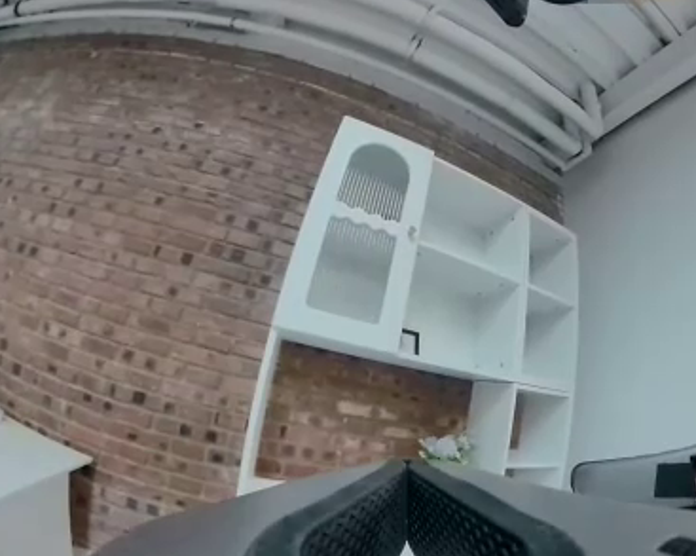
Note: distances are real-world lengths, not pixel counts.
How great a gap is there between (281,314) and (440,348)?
58.4 cm

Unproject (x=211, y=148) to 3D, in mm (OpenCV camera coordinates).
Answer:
(-528, -495, 1050)

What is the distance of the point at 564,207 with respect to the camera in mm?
1423

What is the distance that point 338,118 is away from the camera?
1.218m

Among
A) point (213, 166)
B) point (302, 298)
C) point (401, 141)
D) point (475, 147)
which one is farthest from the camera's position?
point (475, 147)

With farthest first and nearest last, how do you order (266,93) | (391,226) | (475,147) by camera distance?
(475,147), (266,93), (391,226)

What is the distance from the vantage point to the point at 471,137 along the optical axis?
4.565 ft

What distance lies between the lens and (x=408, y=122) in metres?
1.311

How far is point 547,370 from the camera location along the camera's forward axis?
86.0 centimetres

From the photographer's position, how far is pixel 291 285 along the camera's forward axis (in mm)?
648

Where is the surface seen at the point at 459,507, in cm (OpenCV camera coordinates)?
(2.8, 6.1, 5.8)

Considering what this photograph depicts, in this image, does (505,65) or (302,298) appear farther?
(505,65)

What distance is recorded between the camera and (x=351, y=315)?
0.659 metres

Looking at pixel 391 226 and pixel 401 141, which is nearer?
pixel 391 226

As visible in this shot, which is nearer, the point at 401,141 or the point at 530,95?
the point at 401,141

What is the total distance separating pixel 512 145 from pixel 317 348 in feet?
5.008

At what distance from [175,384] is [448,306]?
947 millimetres

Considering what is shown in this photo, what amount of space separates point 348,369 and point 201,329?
48.5 centimetres

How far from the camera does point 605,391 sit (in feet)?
2.779

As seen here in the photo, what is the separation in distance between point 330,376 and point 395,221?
1.734ft

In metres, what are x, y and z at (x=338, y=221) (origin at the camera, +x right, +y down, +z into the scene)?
(-0.025, -0.142, 0.720)

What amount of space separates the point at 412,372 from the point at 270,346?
55.9cm

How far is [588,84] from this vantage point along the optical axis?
3.679ft
